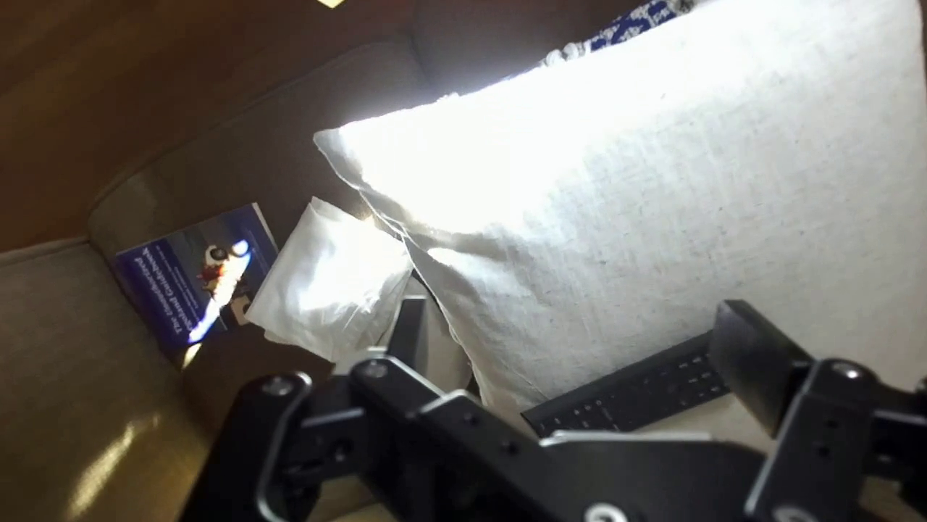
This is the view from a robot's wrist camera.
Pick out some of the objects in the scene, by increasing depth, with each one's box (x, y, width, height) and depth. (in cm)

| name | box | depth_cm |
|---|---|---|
| black remote control | [522, 331, 207, 106] | 36.8 |
| white pillow | [315, 0, 612, 420] | 37.8 |
| white plastic bag | [246, 198, 166, 164] | 68.0 |
| blue book | [114, 203, 163, 159] | 75.3 |

